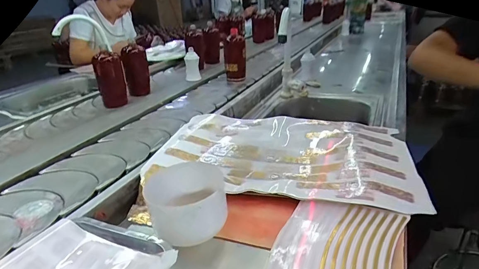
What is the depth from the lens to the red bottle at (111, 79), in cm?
104.7
